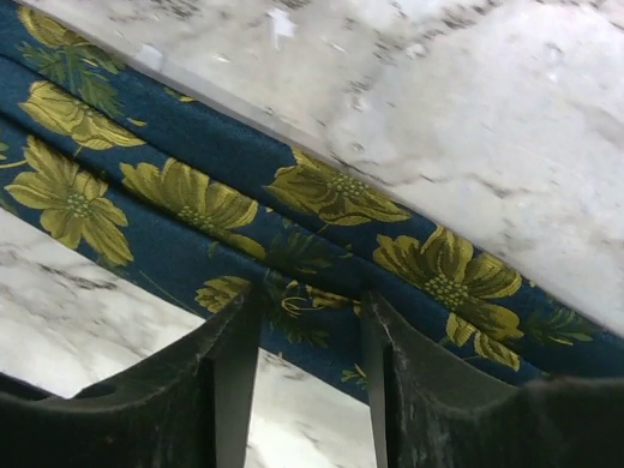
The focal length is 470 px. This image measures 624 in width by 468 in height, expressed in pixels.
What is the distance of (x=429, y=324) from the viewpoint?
0.468 ft

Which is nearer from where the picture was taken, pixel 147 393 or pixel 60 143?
pixel 147 393

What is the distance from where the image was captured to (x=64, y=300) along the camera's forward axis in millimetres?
181

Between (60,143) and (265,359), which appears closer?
(60,143)

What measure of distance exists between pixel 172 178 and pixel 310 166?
4.2 cm

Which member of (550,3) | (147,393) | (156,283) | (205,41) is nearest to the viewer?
(147,393)

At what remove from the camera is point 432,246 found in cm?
13.6

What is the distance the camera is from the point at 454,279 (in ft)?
0.453

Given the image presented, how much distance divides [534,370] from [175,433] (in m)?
0.115

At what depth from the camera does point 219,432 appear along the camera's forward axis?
97mm

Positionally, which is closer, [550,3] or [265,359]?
[550,3]

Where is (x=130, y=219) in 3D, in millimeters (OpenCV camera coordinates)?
(-56, -5, 148)

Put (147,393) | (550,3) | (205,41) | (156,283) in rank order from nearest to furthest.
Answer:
(147,393) < (550,3) < (205,41) < (156,283)

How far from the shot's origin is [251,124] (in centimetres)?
13.5

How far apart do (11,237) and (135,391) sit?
0.428 feet

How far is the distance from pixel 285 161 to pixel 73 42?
6.8 cm

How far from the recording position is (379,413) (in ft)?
0.340

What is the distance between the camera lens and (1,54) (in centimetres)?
14.1

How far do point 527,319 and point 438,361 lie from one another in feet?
0.216

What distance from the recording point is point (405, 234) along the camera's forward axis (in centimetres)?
13.6

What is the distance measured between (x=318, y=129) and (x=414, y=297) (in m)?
0.057

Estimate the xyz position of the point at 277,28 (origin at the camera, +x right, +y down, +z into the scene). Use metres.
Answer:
(-0.009, -0.053, 0.123)

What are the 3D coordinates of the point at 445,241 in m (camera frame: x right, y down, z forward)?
(0.039, 0.002, 0.135)
